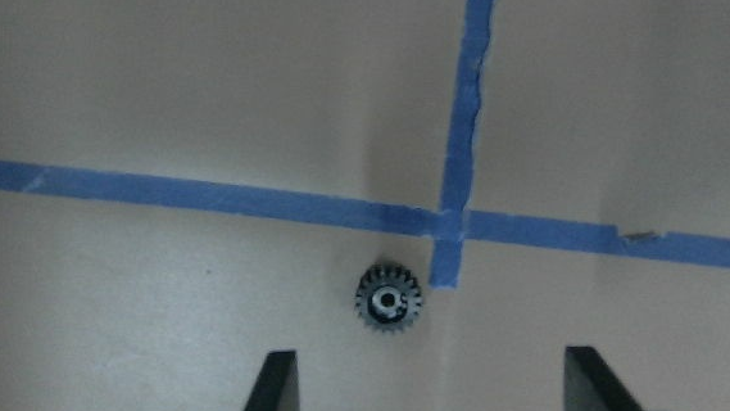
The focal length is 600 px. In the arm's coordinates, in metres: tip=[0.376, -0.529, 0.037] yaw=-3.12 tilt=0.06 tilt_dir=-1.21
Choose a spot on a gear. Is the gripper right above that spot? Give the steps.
Gear: at (389, 294)
Where the gripper would land: (422, 321)
Gap right in the picture ≈ -0.012 m
Gap up in the picture ≈ 0.011 m
Picture right, in the arm's axes = (cos(yaw), sin(yaw)) = (cos(-3.12), sin(-3.12)) = (-1.000, -0.022)
Picture up, in the arm's axes = (-sin(yaw), cos(yaw)) = (0.022, -1.000)
Move = gap right × picture right + gap up × picture up = -0.012 × (-1.000, -0.022) + 0.011 × (0.022, -1.000) = (0.012, -0.011) m
New position = tip + move = (0.376, -0.529) + (0.012, -0.011) = (0.388, -0.540) m
Length of the move = √(0.012² + (-0.011)²) = 0.016 m
Lined up (within 0.02 m)? 0.016 < 0.02, so yes
